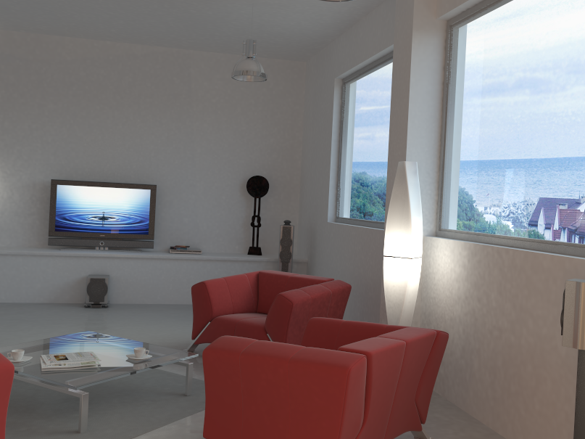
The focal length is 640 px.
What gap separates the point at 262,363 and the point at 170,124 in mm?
6389

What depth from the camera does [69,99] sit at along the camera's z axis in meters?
8.71

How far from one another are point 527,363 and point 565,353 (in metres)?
0.37

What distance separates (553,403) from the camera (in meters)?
3.64

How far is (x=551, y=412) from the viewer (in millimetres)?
3656

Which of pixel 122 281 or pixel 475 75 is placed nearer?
pixel 475 75

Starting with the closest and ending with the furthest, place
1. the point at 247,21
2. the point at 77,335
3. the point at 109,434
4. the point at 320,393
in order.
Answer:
1. the point at 320,393
2. the point at 109,434
3. the point at 77,335
4. the point at 247,21

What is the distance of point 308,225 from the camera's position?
352 inches

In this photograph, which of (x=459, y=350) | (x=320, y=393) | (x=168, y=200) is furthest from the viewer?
(x=168, y=200)

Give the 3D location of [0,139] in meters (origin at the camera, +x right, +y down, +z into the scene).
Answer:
(-3.86, -1.06, 8.53)

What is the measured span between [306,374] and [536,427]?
164 centimetres

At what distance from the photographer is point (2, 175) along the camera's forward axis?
855 centimetres

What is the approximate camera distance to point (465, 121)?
5014 mm

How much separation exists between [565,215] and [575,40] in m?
1.04

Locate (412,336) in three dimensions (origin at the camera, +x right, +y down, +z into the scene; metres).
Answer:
(0.65, 0.63, 3.47)

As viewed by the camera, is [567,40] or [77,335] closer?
[567,40]

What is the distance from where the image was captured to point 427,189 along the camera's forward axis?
17.5ft

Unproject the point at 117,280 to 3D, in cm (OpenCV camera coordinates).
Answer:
(-226, 79, 837)

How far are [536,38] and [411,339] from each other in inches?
85.5

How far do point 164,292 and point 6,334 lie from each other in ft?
8.12

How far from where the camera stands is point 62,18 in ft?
25.4

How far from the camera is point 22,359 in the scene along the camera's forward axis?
427cm

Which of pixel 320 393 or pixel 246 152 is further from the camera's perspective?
pixel 246 152
